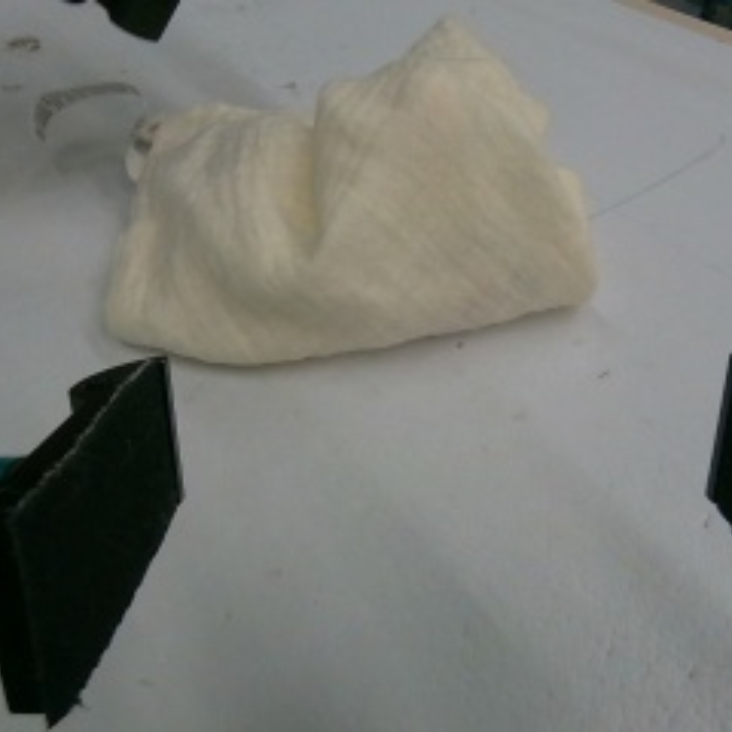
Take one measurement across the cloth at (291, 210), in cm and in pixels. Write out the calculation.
Physical size ≈ 13.5 cm
Edge pixels: (117, 249), (546, 155)
Size in the image = √((546 - 117)² + (249 - 155)²) = 439 px
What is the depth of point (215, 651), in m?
0.141
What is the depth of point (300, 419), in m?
0.184
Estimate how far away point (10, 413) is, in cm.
18.4
